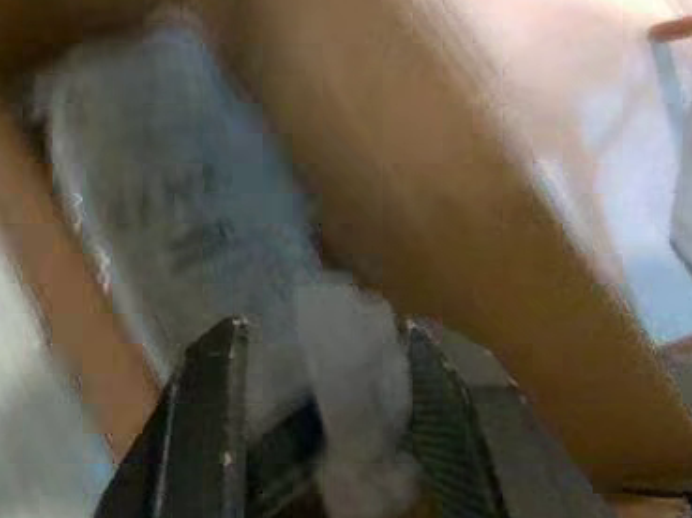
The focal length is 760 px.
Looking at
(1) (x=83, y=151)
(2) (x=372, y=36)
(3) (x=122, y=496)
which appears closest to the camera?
(3) (x=122, y=496)

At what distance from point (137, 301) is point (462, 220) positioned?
0.27 meters

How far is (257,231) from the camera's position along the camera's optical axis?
0.56 m

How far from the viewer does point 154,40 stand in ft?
1.83

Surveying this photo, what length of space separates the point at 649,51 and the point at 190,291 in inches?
22.92

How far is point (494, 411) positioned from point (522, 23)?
0.81 meters

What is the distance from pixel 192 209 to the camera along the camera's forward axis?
556 millimetres

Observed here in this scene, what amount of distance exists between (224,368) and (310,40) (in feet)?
1.10

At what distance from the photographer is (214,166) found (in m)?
0.56

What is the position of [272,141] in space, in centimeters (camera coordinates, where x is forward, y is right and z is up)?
(55.2, -5.4, 8.5)

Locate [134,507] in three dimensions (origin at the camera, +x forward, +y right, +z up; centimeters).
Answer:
(7.3, -2.1, -2.4)

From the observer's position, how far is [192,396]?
0.279 feet

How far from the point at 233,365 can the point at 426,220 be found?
0.995ft

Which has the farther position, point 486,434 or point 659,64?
point 659,64

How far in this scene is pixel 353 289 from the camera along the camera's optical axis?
0.55 metres

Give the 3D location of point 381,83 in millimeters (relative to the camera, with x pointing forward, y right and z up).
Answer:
(354, 16, 81)

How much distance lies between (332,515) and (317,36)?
1.081 ft

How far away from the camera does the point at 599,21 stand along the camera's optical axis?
84.7 cm

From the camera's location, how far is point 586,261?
0.28m

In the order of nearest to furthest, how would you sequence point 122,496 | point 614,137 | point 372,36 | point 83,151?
point 122,496, point 372,36, point 83,151, point 614,137

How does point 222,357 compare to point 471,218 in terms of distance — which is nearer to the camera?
point 222,357

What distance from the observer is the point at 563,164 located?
818 millimetres

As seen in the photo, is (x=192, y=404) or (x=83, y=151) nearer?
(x=192, y=404)
